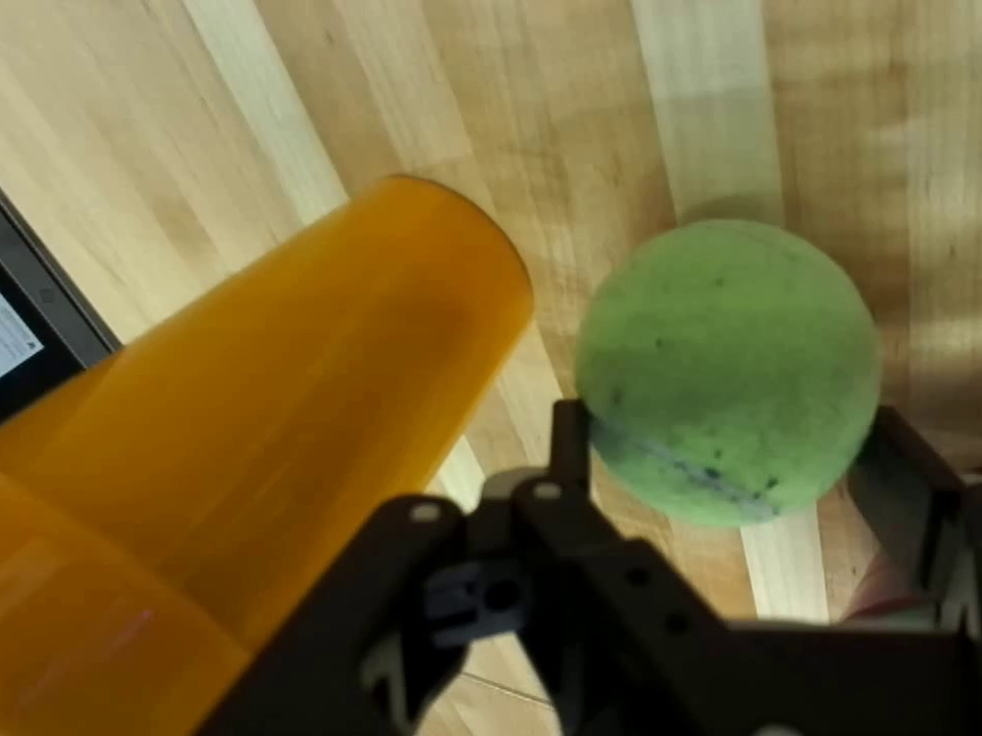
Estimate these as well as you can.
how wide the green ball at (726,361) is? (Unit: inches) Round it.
Close to 2 inches.
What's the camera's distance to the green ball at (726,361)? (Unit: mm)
Depth: 131 millimetres.
